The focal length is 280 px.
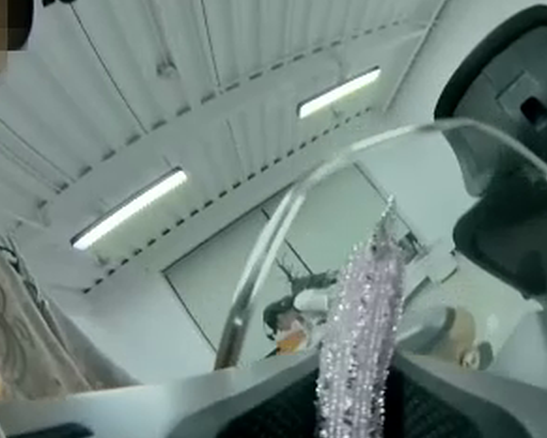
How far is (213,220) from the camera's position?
431.7 centimetres

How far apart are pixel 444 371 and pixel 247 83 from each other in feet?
9.361

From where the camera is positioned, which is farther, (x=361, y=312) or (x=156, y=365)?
(x=156, y=365)

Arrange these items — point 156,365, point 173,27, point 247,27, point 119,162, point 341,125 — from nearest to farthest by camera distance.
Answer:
point 173,27, point 247,27, point 119,162, point 156,365, point 341,125

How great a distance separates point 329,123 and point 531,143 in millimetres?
4338

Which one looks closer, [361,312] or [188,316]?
[361,312]

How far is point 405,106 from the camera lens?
13.263 ft

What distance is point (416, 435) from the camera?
0.070 metres

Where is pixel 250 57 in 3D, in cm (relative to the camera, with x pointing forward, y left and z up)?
(233.7, 25.4, 138.7)

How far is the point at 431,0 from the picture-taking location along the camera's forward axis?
100.83 inches

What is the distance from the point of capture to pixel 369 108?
460.2 cm

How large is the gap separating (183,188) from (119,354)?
100.01 inches

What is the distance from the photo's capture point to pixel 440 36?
2823 mm

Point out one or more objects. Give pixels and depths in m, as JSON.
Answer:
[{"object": "scrubber", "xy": [352, 425], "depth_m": 0.076}]

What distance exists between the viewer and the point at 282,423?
0.077 meters

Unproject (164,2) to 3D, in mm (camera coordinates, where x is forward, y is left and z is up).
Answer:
(1527, 742, 1279)

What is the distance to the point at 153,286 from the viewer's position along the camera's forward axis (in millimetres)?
4131

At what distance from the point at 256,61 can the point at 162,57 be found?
2.845 feet
